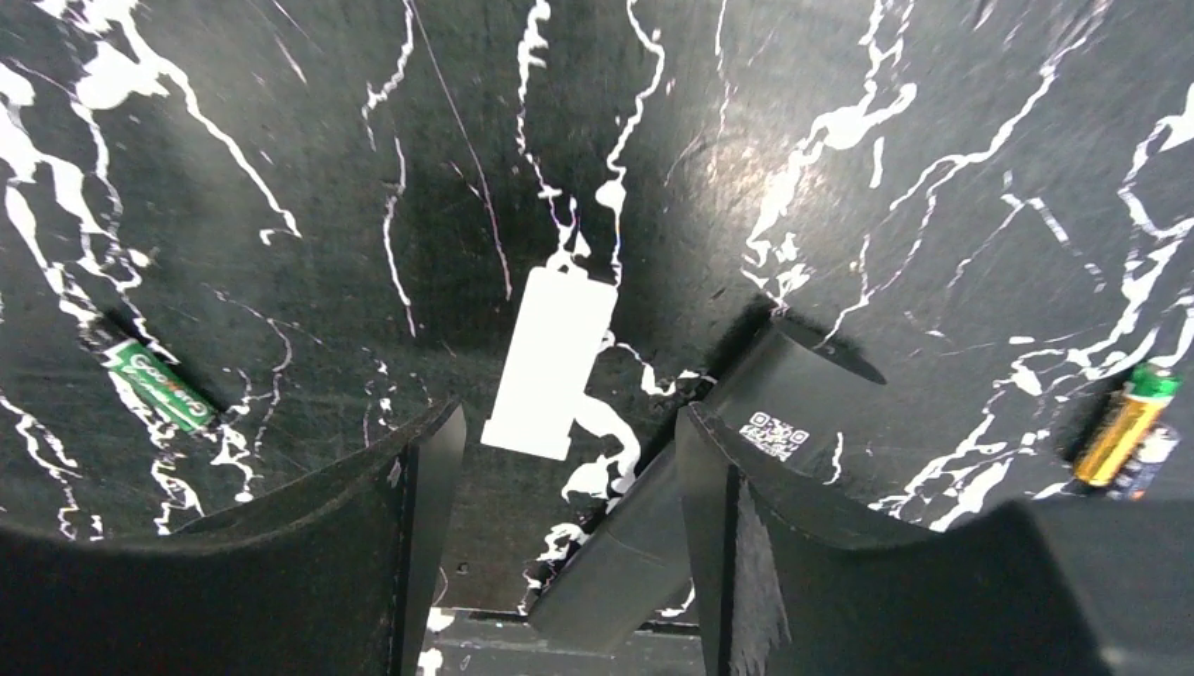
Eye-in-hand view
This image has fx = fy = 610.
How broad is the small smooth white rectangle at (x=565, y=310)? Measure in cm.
Probably around 2.4 centimeters.
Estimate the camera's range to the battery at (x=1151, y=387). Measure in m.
Maybe 0.175 meters.
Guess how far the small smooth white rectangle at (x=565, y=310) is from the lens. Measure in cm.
Somewhere near 16.7 centimeters.
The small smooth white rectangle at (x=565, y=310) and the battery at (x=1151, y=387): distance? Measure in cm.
I'd say 17.1 centimeters.
